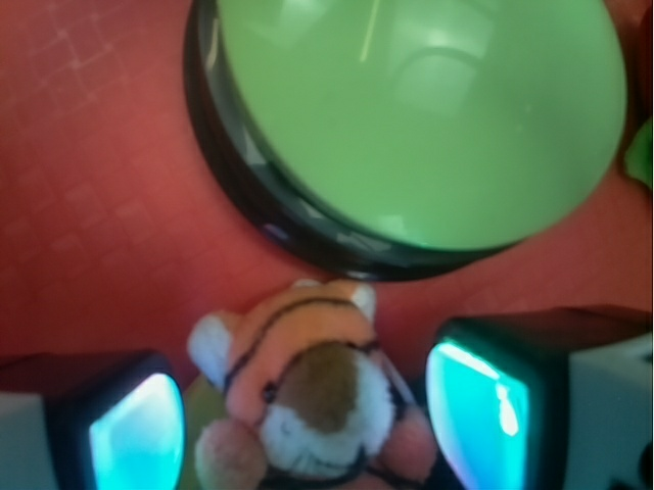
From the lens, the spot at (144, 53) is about 2.8 inches away.
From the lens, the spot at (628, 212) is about 3.7 inches away.
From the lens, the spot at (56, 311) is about 2.9 inches away.
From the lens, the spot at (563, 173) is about 2.0 inches away.
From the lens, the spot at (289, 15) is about 1.7 inches away.
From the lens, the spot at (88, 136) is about 2.8 inches away.
